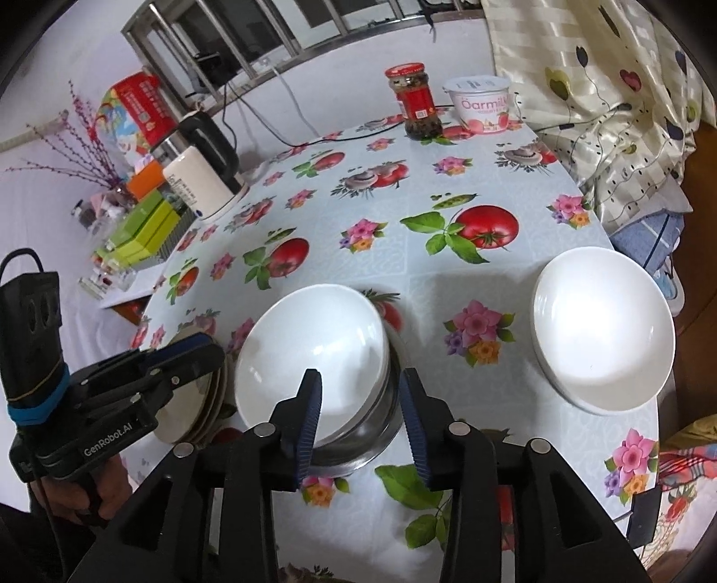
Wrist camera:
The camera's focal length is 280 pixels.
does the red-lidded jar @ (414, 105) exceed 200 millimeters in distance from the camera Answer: yes
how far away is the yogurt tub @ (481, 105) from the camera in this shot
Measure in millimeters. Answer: 309
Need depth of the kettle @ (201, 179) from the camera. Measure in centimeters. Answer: 47.3
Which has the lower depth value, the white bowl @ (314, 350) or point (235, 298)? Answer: white bowl @ (314, 350)
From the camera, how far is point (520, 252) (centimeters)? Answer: 22.3
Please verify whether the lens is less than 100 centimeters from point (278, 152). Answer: yes
